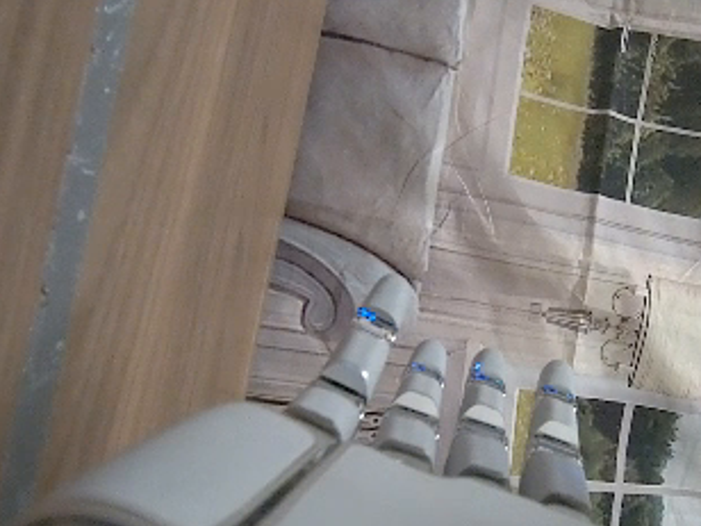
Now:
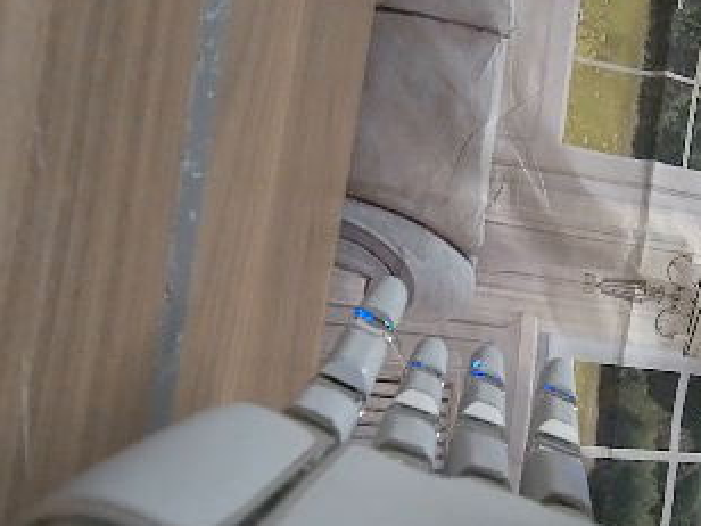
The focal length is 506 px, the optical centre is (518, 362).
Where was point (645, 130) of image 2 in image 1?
[589, 165]
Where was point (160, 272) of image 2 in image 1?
[32, 271]
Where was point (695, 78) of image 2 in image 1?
[636, 118]
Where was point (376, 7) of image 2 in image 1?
[323, 32]
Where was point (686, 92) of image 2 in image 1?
[628, 130]
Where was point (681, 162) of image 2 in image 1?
[624, 197]
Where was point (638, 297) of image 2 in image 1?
[583, 326]
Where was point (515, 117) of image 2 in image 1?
[462, 146]
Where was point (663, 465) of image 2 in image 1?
[608, 497]
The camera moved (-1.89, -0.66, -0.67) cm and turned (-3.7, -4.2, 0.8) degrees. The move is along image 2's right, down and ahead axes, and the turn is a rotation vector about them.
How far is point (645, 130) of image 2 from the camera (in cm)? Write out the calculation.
Same point in image 1: (589, 165)
Lens distortion: small, but non-square pixels can throw off triangulation
Depth by eye ≈ 49.0 cm
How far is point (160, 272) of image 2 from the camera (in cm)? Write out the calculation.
Same point in image 1: (32, 271)
Lens distortion: small, but non-square pixels can throw off triangulation
Depth by eye ≈ 18.2 cm
